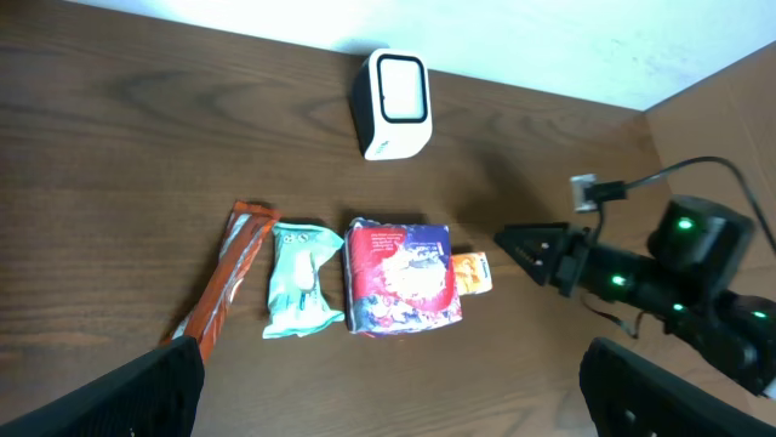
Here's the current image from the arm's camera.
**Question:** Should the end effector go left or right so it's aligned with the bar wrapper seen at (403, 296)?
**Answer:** Going by the photo, right.

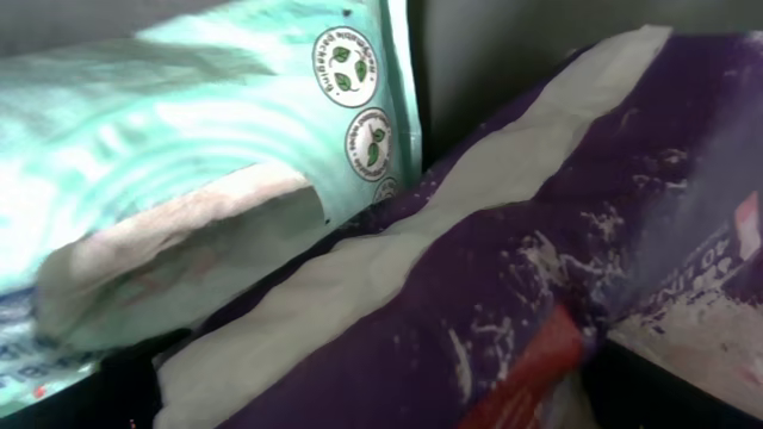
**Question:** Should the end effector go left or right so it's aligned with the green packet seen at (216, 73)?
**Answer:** Going by the photo, left.

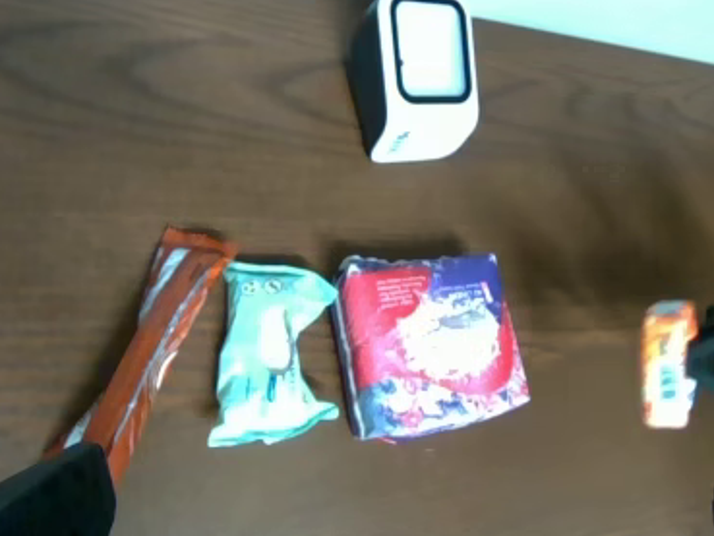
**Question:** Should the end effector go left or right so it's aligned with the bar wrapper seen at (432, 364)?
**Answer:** Going by the photo, right.

